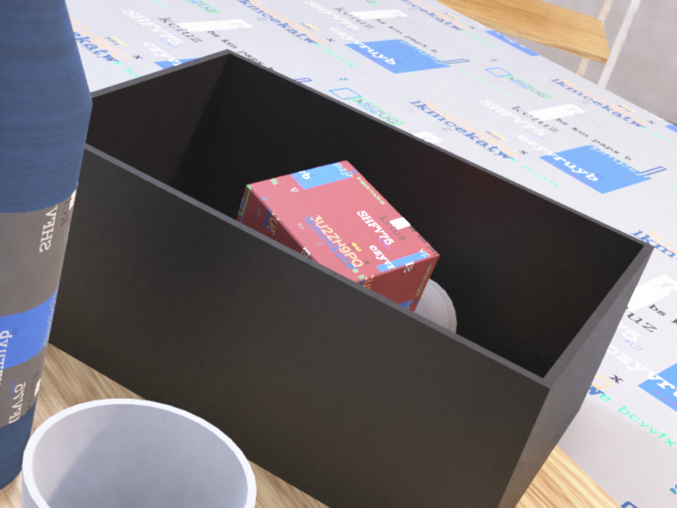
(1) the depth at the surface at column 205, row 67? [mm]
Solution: 740 mm
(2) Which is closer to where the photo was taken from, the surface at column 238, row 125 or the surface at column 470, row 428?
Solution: the surface at column 470, row 428
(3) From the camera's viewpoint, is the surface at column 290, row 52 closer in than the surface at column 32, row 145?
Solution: nope
